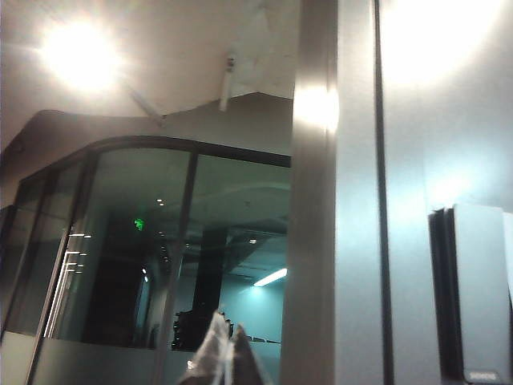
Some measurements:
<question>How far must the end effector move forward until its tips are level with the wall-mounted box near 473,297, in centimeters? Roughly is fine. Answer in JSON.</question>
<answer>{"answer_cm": 7}</answer>
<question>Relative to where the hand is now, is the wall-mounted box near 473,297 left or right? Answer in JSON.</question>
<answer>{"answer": "right"}</answer>
